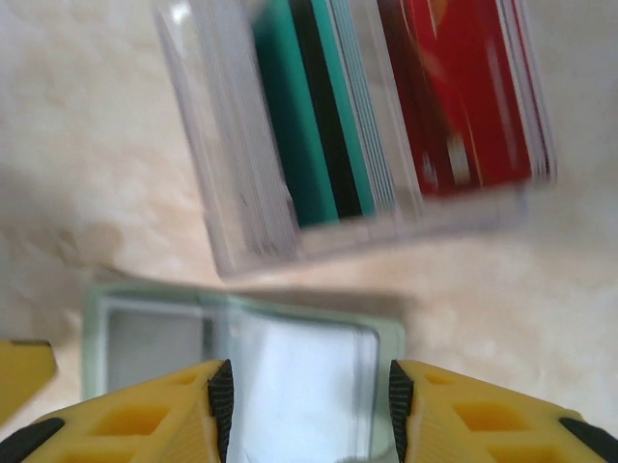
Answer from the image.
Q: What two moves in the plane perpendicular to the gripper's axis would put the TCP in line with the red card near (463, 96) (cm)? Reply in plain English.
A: The sideways and vertical offset from the gripper's axis to the red card near (463, 96) is 4.1 centimeters right and 6.2 centimeters up.
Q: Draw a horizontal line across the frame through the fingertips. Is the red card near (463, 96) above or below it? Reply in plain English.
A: The red card near (463, 96) appears above the fingertips in the frame.
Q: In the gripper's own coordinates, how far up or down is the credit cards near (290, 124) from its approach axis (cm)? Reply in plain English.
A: The TCP, moving up or down in the gripper frame to center on the credit cards near (290, 124), needs to go 5.0 centimeters up.
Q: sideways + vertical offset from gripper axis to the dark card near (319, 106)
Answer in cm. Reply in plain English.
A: To center the dark card near (319, 106) on the tool axis, the gripper moves 0.3 centimeters right and 5.7 centimeters up.
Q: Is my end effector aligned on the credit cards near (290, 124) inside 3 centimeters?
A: No.
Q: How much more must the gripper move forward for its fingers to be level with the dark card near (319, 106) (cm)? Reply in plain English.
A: Along the gripper's pointing direction, the dark card near (319, 106) lies ahead of the fingertips by 5.6 centimeters.
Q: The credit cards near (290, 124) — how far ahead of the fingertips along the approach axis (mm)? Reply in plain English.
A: The approach-axis offset between the TCP and the credit cards near (290, 124) is 65 millimeters.
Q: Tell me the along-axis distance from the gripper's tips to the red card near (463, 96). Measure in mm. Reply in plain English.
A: The remaining forward travel before the fingers are even with the red card near (463, 96) is 39 millimeters.
